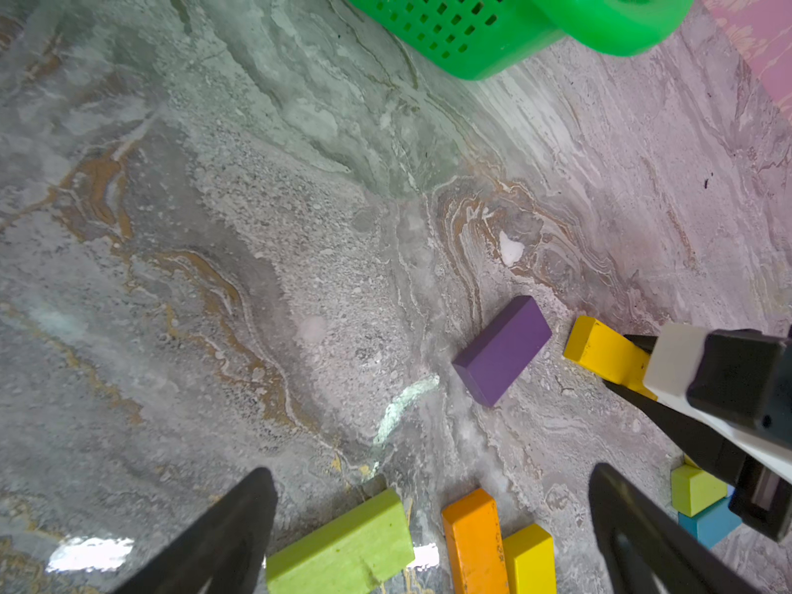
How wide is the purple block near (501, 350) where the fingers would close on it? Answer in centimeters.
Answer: 3.2
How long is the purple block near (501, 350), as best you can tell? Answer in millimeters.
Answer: 63
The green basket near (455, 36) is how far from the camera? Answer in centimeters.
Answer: 15.4
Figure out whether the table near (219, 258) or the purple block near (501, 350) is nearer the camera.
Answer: table
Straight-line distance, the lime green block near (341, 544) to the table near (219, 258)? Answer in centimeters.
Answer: 12.6
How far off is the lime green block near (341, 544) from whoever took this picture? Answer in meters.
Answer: 0.144
